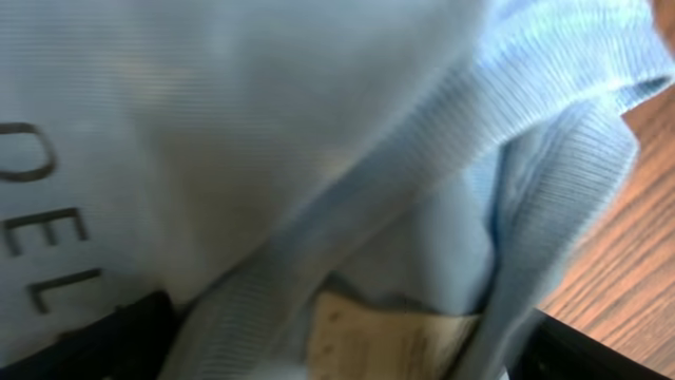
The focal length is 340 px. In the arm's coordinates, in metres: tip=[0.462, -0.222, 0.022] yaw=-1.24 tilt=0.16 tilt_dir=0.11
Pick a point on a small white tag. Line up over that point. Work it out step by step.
Small white tag: pixel (371, 344)
Where the gripper would land: (335, 311)
Error right in the image: about 0.009 m
Error up in the image: about -0.004 m
Image right, in the arm's axes = (cos(yaw), sin(yaw)) = (cos(-1.24), sin(-1.24)) = (0.325, -0.946)
Image up, in the arm's axes = (-sin(yaw), cos(yaw)) = (0.946, 0.325)
Move = error right * image right + error up * image up = 0.009 * (0.325, -0.946) + (-0.004) * (0.946, 0.325) = (-0.001, -0.010) m
Target = tip + move = (0.462, -0.222) + (-0.001, -0.010) = (0.461, -0.232) m
Length of the move = sqrt((-0.001)^2 + (-0.010)^2) = 0.010 m
Lined up before the move (within 0.02 m)? 0.010 < 0.02, so yes
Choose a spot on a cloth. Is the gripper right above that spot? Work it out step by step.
Cloth: pixel (383, 143)
Where the gripper would land: (335, 311)
Error right in the image: about 0.011 m
Error up in the image: about 0.047 m
Image right, in the arm's axes = (cos(yaw), sin(yaw)) = (cos(-1.24), sin(-1.24)) = (0.325, -0.946)
Image up, in the arm's axes = (-sin(yaw), cos(yaw)) = (0.946, 0.325)
Move = error right * image right + error up * image up = 0.011 * (0.325, -0.946) + 0.047 * (0.946, 0.325) = (0.048, 0.005) m
Target = tip + move = (0.462, -0.222) + (0.048, 0.005) = (0.510, -0.217) m
Length of the move = sqrt(0.048^2 + 0.005^2) = 0.048 m
Lined up (within 0.02 m)? 0.048 >= 0.02, so no
